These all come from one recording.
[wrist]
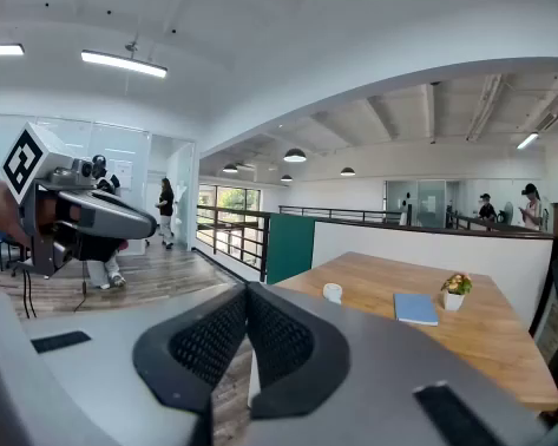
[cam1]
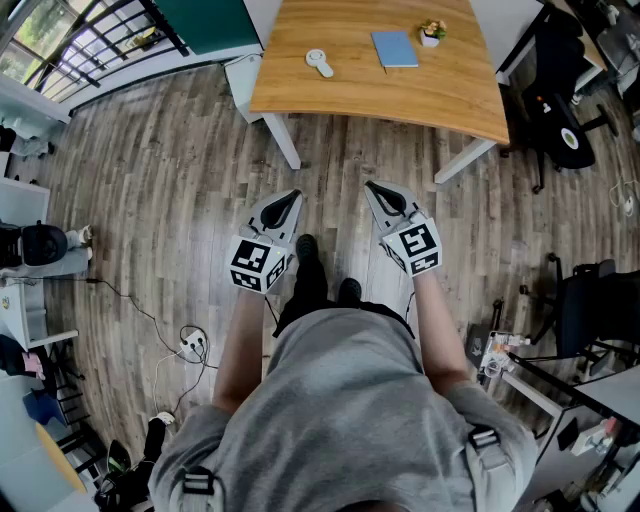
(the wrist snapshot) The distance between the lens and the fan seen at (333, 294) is 68cm.
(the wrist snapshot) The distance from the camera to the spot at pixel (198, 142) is 336cm.
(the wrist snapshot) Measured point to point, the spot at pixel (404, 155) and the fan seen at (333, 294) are 672cm apart.
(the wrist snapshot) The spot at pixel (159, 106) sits 263cm from the camera.
